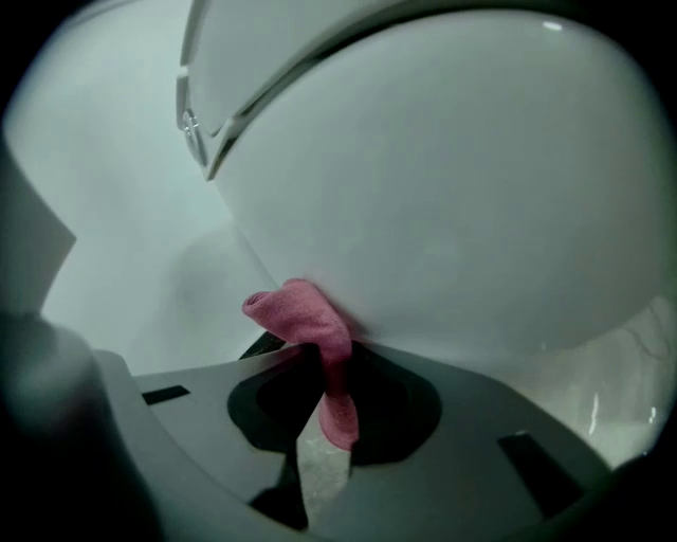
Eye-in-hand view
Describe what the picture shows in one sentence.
A gripper holds a pink cloth against the side of a glossy white fixture that looks like a toilet.
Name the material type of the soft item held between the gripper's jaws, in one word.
Cloth
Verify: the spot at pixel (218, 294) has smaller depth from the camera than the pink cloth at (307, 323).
Nope
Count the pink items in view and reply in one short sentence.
There is one pink item.
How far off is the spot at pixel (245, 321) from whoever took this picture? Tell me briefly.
Somewhere near 35.3 cm.
